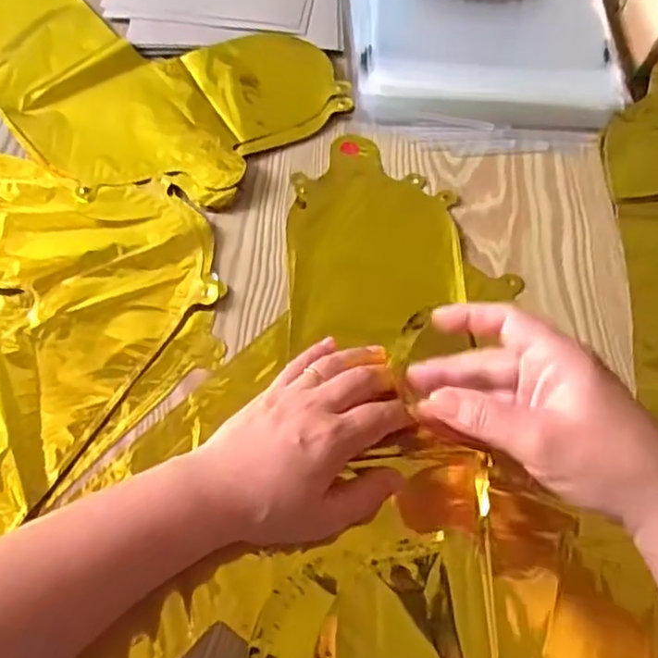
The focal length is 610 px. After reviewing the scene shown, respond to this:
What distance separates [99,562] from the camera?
0.29 m

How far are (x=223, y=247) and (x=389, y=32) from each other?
27.2cm

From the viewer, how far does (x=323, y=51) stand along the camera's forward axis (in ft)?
1.80

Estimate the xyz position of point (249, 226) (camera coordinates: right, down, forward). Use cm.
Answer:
(-6.1, -7.9, 46.3)

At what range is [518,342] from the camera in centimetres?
32.9

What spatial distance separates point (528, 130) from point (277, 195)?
22.6 cm

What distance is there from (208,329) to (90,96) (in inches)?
10.09

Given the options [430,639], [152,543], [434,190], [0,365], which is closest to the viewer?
[152,543]

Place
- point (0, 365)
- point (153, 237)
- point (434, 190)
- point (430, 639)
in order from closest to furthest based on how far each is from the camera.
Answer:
1. point (430, 639)
2. point (0, 365)
3. point (153, 237)
4. point (434, 190)

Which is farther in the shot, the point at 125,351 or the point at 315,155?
the point at 315,155

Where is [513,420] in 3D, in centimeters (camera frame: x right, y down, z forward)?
(8.5, 4.2, 29.8)

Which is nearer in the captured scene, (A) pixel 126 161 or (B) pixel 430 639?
(B) pixel 430 639

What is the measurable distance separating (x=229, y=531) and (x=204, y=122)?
1.102ft

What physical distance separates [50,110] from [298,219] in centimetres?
24.2

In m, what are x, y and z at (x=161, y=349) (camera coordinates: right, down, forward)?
(-0.114, 0.014, 0.410)

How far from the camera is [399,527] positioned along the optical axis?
380 millimetres

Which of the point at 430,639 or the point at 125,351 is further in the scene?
the point at 125,351

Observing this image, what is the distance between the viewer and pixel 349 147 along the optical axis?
506mm

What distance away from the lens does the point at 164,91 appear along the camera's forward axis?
52.1cm

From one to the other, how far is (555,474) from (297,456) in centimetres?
12.8

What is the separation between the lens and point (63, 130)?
491 mm

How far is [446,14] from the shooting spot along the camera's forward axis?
0.57 meters

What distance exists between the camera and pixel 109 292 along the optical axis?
42.2 centimetres
